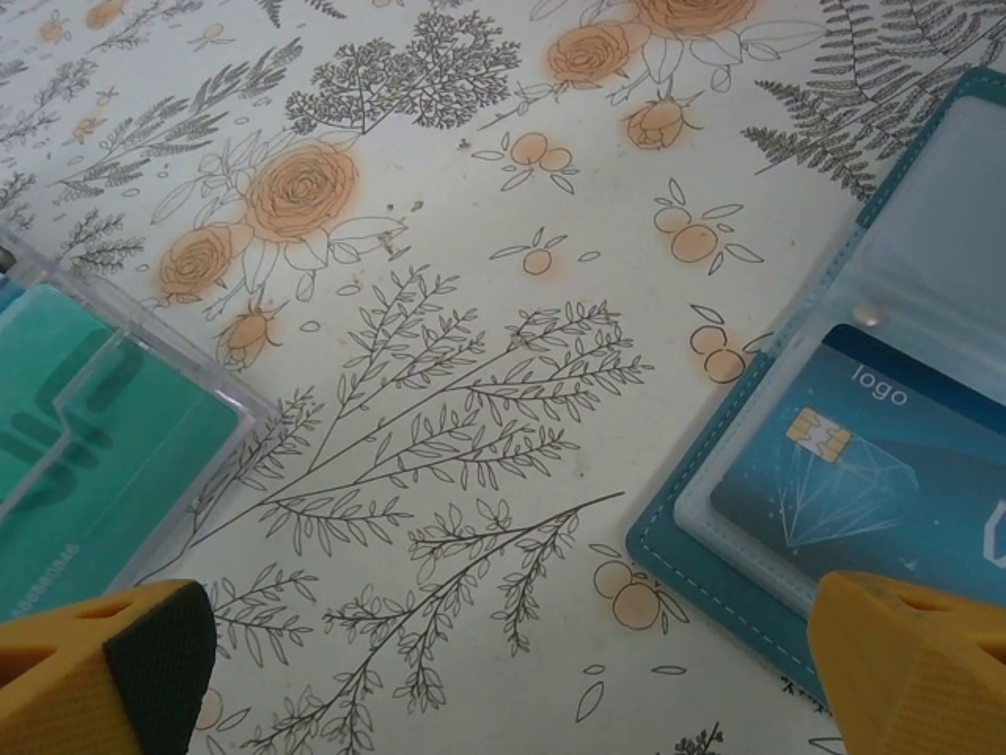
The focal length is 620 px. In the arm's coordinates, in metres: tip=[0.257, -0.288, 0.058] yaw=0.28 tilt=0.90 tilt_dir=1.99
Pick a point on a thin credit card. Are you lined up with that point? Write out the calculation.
Thin credit card: at (871, 471)
Where the gripper would land if lowered vertically: (550, 628)
Gap right in the image ≈ 0.070 m
Gap up in the image ≈ 0.028 m
Image right, in the arm's axes = (cos(yaw), sin(yaw)) = (cos(0.28), sin(0.28)) = (0.961, 0.276)
Image up, in the arm's axes = (-sin(yaw), cos(yaw)) = (-0.276, 0.961)
Move = gap right × image right + gap up × image up = 0.070 × (0.961, 0.276) + 0.028 × (-0.276, 0.961) = (0.060, 0.046) m
Target = tip + move = (0.257, -0.288) + (0.060, 0.046) = (0.317, -0.242) m
Length of the move = √(0.060² + 0.046²) = 0.076 m
Lined up (within 0.02 m)? 0.076 ≥ 0.02, so no
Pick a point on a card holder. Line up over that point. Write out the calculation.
Card holder: at (906, 294)
Where the gripper would land if lowered vertically: (550, 628)
Gap right in the image ≈ 0.089 m
Gap up in the image ≈ 0.069 m
Image right, in the arm's axes = (cos(yaw), sin(yaw)) = (cos(0.28), sin(0.28)) = (0.961, 0.276)
Image up, in the arm's axes = (-sin(yaw), cos(yaw)) = (-0.276, 0.961)
Move = gap right × image right + gap up × image up = 0.089 × (0.961, 0.276) + 0.069 × (-0.276, 0.961) = (0.066, 0.091) m
Target = tip + move = (0.257, -0.288) + (0.066, 0.091) = (0.323, -0.197) m
Length of the move = √(0.066² + 0.091²) = 0.112 m
Lined up before the move (within 0.02 m)? 0.112 ≥ 0.02, so no
